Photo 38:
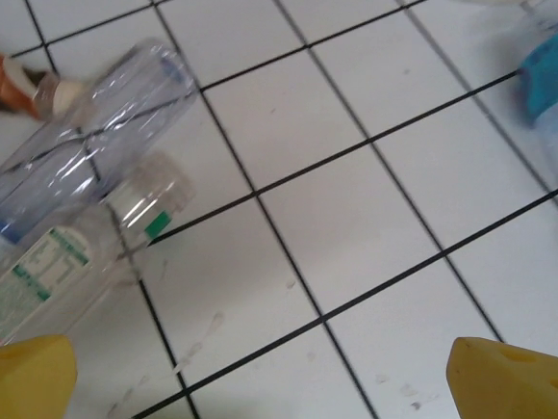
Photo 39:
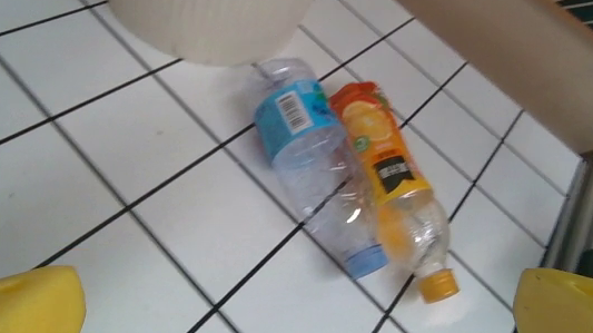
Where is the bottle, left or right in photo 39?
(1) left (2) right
(2) right

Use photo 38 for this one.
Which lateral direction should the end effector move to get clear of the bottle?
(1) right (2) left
(1) right

